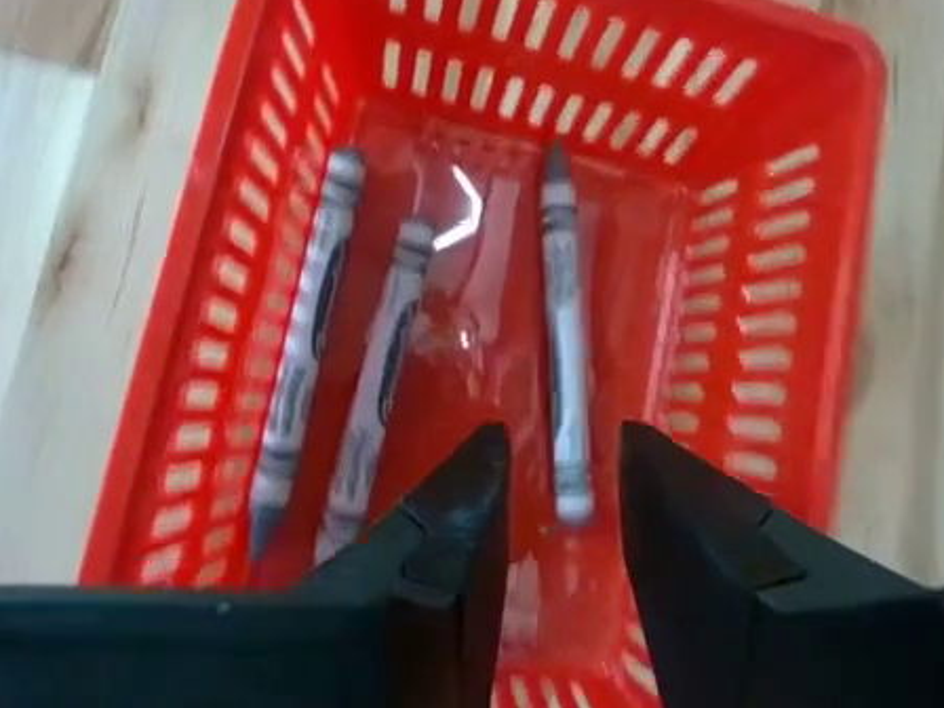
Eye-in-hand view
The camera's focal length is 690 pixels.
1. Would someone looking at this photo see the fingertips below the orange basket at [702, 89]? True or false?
True
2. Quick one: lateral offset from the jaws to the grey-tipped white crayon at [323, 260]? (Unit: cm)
Left 5.1 centimetres
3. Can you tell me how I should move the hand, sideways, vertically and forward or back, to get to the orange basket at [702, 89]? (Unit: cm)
Right 3.1 centimetres, up 5.6 centimetres, forward 5.7 centimetres
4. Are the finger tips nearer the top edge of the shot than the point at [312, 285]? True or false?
False
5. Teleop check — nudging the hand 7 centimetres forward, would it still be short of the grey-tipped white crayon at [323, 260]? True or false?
False
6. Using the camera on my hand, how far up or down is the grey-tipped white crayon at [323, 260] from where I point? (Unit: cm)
Up 2.0 centimetres
